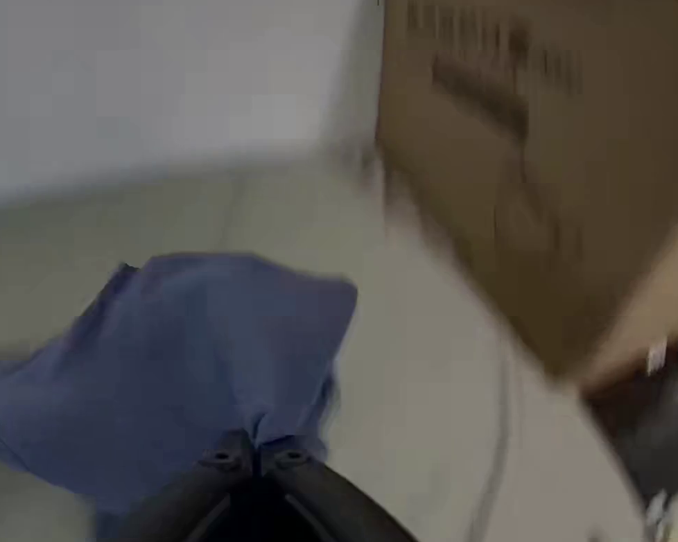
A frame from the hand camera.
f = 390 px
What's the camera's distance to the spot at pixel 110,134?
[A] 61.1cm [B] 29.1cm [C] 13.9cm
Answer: A
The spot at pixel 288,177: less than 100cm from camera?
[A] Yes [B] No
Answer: A
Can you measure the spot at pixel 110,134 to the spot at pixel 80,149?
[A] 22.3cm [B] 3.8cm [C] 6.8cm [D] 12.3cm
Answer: C
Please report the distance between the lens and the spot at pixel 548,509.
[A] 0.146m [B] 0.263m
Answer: B
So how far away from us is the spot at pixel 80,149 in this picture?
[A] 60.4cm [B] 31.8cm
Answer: A
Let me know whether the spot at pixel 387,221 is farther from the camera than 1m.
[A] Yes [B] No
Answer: B
